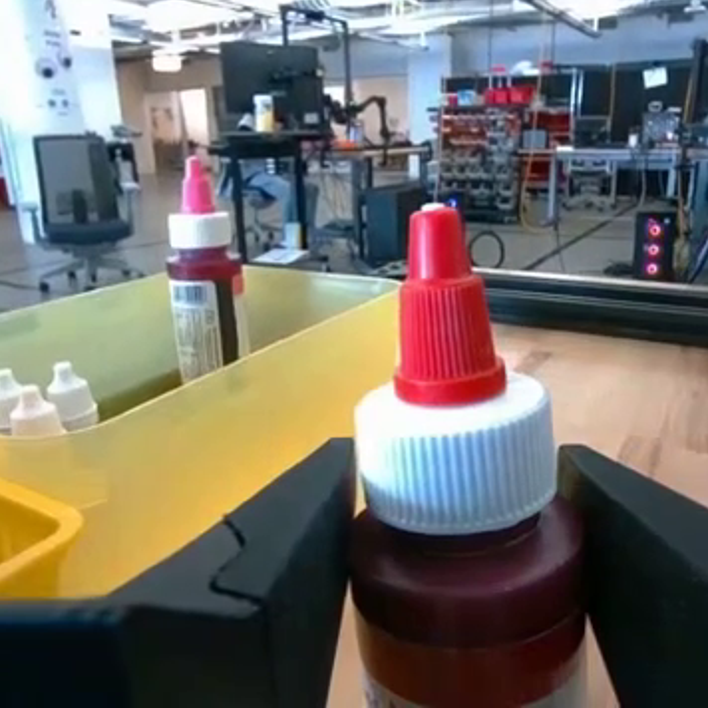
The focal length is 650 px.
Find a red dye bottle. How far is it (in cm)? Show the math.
Position in the image: (466, 547)
Opposite edges: (358, 459), (553, 455)
Size in pixels = sqrt((553 - 358)^2 + (459 - 455)^2) = 195 px
Actual size: about 2.5 cm
Depth = focal length * actual size / size in pixels = 650 * 2.5 / 195 = 8.3 cm
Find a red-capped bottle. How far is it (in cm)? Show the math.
Position in the image: (205, 271)
Opposite edges: (169, 272), (239, 263)
Size in pixels = sqrt((239 - 169)^2 + (272 - 263)^2) = 71 px
Actual size: about 3.2 cm
Depth = focal length * actual size / size in pixels = 650 * 3.2 / 71 = 29.3 cm
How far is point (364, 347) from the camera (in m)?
0.261
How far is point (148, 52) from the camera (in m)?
5.179
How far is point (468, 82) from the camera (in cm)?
506.4
